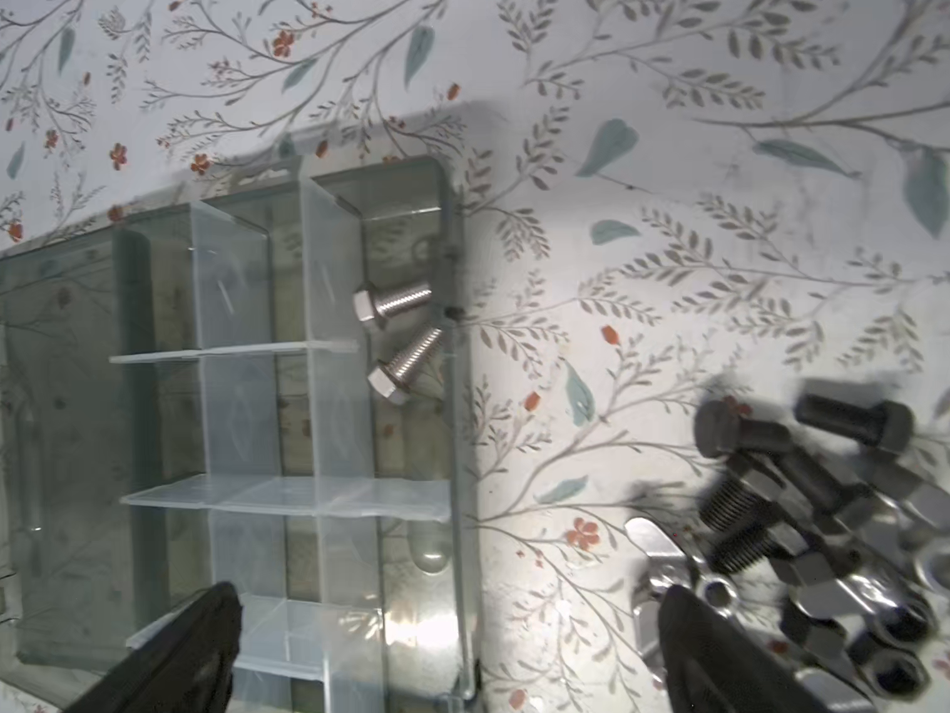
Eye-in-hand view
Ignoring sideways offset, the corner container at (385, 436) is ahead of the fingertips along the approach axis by 14 cm.
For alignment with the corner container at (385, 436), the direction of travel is left.
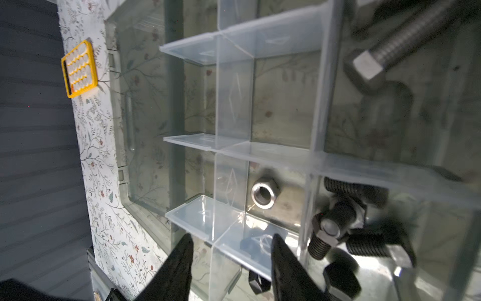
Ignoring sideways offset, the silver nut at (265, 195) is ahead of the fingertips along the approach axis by 6 cm.
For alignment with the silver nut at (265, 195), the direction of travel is right.
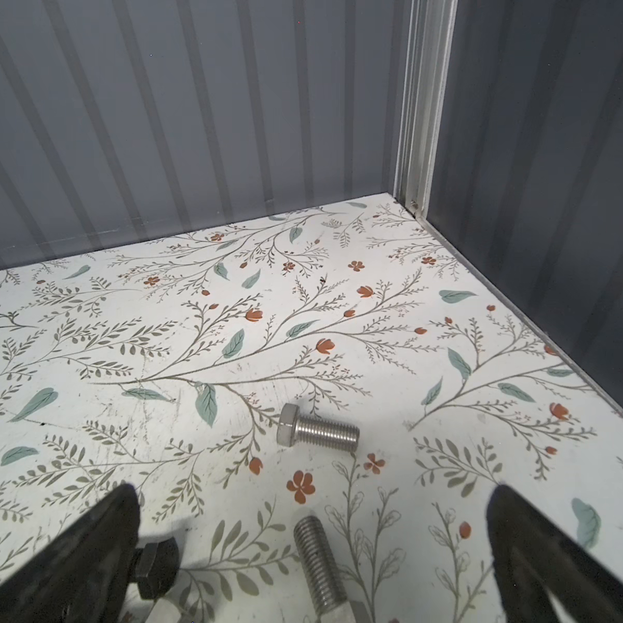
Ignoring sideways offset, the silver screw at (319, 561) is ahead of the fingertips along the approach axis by 4 cm.
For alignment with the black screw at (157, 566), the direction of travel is left.
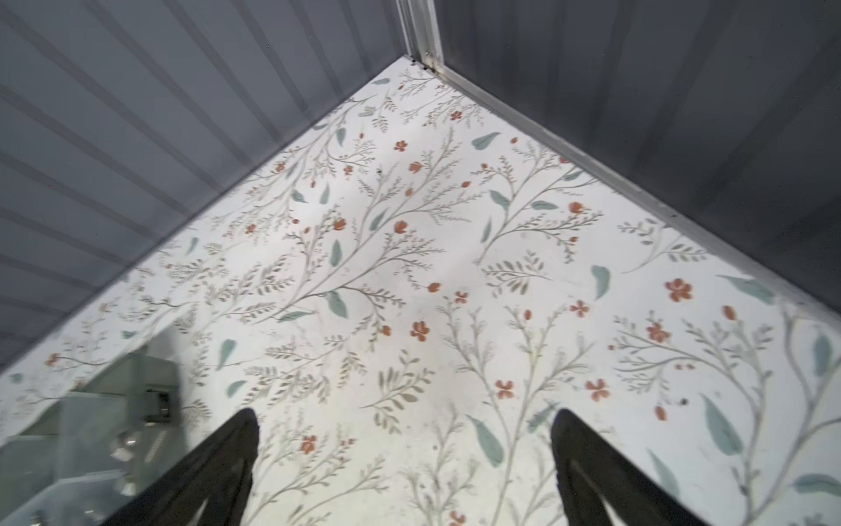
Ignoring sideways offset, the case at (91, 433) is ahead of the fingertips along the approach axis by 11 cm.
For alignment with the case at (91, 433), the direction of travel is left.
